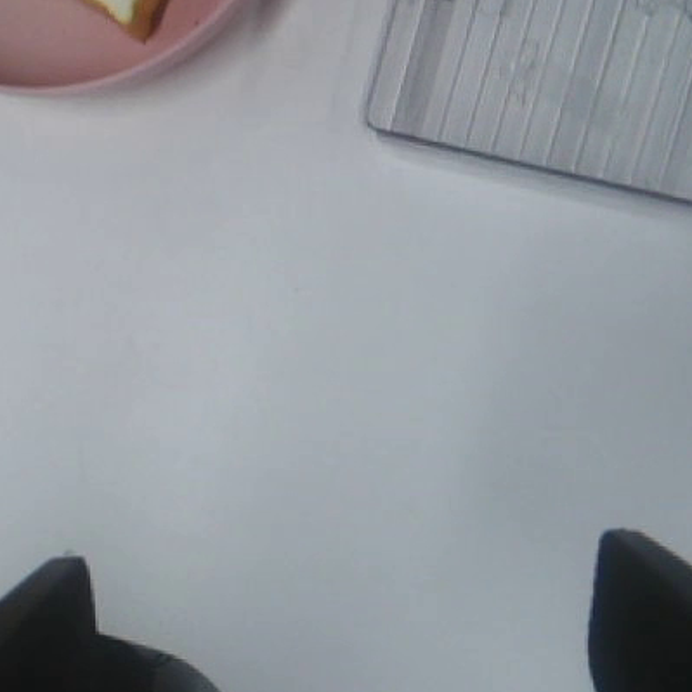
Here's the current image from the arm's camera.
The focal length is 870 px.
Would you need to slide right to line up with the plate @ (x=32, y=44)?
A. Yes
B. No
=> B.
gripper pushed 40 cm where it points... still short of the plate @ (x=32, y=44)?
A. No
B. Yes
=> A.
